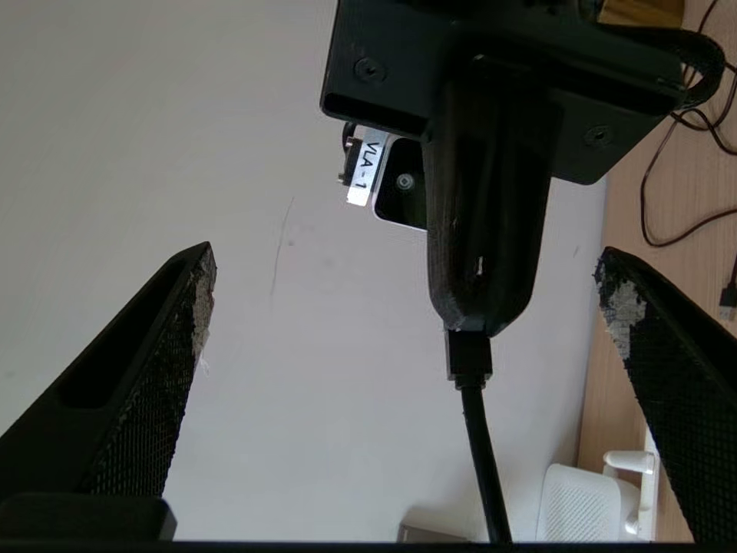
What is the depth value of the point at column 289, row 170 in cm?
56.4 cm
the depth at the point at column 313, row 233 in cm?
55.3 cm
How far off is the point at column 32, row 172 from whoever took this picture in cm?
51.1 cm
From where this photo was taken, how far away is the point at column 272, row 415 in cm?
49.8 cm
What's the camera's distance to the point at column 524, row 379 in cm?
57.1 cm
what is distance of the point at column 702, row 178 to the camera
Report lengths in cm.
49.7 cm
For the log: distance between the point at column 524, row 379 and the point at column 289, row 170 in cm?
35.8 cm
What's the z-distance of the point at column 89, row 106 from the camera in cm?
53.7 cm
